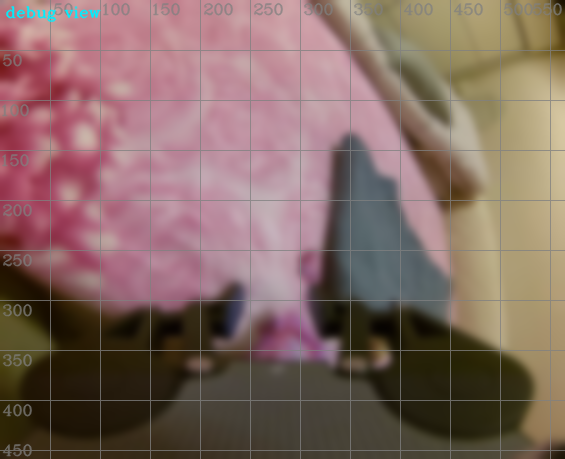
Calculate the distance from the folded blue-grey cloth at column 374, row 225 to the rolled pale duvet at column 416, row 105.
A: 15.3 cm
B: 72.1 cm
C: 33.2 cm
B
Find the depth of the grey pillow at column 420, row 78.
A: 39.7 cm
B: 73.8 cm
B
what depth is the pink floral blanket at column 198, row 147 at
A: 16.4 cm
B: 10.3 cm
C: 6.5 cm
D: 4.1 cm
A
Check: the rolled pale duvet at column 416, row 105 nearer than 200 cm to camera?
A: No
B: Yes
B
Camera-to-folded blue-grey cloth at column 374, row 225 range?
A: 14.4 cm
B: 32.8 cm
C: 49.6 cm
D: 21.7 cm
B
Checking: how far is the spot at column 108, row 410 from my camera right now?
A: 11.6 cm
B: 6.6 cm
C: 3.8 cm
C
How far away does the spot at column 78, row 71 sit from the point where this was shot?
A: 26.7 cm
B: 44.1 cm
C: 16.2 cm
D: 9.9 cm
D
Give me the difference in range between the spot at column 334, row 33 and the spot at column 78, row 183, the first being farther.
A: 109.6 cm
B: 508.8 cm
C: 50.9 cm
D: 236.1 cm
C
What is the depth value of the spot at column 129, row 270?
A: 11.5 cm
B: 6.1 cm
A
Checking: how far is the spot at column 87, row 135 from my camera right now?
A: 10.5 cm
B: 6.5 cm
A
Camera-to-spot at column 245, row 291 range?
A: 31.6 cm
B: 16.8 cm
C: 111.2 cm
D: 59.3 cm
B
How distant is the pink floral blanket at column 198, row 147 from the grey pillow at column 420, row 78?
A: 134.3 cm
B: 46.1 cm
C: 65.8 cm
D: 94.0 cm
D
